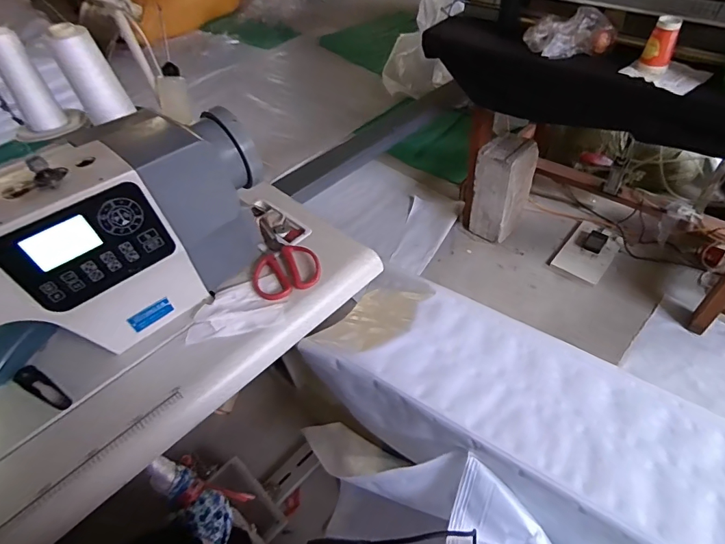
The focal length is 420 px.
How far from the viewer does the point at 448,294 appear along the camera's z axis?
2.860ft

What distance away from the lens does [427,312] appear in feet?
2.787

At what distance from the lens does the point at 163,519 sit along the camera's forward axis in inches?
26.53

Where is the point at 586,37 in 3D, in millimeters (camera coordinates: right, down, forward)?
(593, -619, 1044)

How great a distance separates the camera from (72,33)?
739mm

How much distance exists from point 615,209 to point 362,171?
117.4 cm

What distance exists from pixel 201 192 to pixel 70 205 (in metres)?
0.139

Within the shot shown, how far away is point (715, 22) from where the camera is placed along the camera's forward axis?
0.925 metres

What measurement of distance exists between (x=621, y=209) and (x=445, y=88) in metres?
0.921

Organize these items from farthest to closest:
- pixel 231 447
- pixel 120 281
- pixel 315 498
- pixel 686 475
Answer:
pixel 231 447 → pixel 315 498 → pixel 686 475 → pixel 120 281

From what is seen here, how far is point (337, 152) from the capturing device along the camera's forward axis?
1431 mm

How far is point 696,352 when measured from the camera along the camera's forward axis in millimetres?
1272

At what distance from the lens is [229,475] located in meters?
1.128

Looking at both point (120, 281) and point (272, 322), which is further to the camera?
point (272, 322)

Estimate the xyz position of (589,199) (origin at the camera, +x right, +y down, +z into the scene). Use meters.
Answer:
(1.041, -0.332, 1.802)

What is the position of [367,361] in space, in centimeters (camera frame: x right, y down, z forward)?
(1.3, 17.2, 80.1)

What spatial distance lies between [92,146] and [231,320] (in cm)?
27.0

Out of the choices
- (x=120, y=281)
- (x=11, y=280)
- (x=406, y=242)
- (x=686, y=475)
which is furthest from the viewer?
(x=406, y=242)

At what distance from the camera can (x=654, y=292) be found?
1437 millimetres

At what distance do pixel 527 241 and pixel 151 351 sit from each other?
148.6 centimetres

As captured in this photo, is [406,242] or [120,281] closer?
[120,281]

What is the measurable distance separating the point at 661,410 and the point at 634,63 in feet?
2.829

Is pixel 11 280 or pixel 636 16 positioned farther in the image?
pixel 636 16
